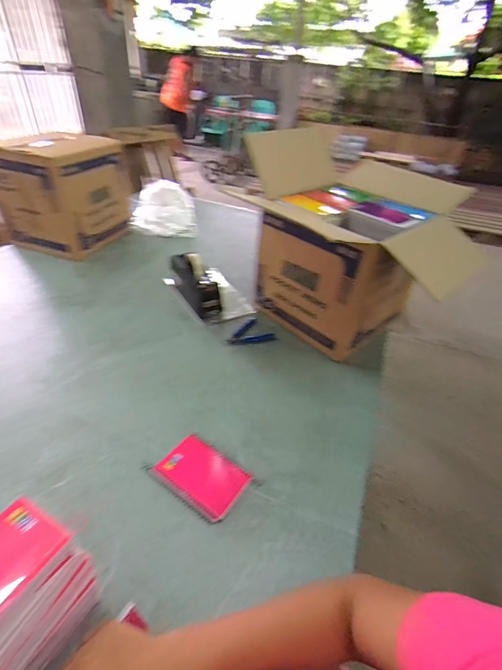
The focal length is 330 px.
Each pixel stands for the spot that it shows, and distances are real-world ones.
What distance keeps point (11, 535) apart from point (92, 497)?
0.188 metres

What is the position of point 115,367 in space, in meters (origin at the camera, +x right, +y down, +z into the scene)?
(-0.282, 0.066, 0.691)

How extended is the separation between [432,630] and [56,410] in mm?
611

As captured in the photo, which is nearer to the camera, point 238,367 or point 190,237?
point 238,367

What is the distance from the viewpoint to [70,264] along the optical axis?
3.317ft

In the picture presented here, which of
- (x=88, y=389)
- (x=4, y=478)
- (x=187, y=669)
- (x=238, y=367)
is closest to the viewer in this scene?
(x=187, y=669)

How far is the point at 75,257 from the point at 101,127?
5.556 ft

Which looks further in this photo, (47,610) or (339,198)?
(339,198)

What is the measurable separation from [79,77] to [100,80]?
11.3 cm

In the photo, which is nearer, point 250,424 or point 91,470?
point 91,470

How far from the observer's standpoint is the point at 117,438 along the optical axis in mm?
578

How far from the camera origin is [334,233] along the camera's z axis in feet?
2.050

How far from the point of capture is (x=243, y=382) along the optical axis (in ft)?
2.284

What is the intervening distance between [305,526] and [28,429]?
0.486 metres

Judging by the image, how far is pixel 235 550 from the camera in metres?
0.461

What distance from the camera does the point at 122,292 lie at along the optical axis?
918 mm

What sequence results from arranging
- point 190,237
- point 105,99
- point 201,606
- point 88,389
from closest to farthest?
1. point 201,606
2. point 88,389
3. point 190,237
4. point 105,99

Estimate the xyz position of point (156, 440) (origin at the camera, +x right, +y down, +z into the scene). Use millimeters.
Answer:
(-166, 184, 582)

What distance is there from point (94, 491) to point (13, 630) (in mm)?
223

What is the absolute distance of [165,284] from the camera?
0.975 m

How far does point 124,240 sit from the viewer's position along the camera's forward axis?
1159 mm

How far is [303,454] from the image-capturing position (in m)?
0.592

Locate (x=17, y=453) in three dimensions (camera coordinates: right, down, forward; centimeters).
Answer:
(-37.9, 19.3, 54.0)
